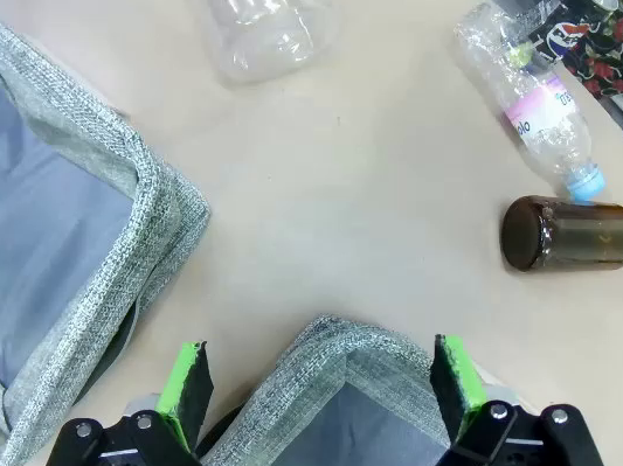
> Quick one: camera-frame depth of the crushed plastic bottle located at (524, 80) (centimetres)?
26.8 cm
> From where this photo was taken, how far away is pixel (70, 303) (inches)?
9.3 in
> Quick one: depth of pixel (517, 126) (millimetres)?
279 mm
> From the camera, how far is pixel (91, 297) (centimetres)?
14.9 cm
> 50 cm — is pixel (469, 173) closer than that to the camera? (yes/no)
yes
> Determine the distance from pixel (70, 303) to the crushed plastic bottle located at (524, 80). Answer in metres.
0.350 m
